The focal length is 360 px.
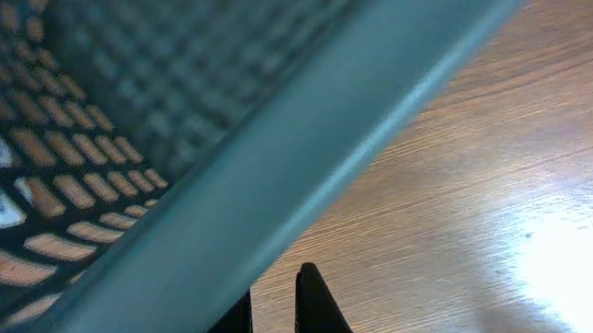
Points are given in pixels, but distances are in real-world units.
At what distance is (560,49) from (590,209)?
145 millimetres

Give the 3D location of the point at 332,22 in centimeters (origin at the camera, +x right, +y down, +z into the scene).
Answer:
(3.1, -12.3, 30.0)

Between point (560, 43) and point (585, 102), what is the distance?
0.06 meters

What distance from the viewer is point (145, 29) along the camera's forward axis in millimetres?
309

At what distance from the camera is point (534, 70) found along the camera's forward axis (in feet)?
1.05

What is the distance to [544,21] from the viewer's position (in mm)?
323

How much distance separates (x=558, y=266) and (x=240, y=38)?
1.117ft

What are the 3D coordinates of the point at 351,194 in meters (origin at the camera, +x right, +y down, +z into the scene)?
(0.049, 0.025, 0.322)

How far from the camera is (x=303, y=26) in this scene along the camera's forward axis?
302 millimetres

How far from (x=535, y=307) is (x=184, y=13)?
0.40 metres

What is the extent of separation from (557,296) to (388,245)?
0.15m

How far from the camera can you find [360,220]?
320 millimetres

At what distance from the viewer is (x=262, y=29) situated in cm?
30.4

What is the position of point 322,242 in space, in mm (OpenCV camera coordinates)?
(23, 68, 320)

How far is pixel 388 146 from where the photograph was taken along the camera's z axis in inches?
12.70

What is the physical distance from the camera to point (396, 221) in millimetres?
319

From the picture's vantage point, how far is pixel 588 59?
320 mm

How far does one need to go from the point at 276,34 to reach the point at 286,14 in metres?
0.02
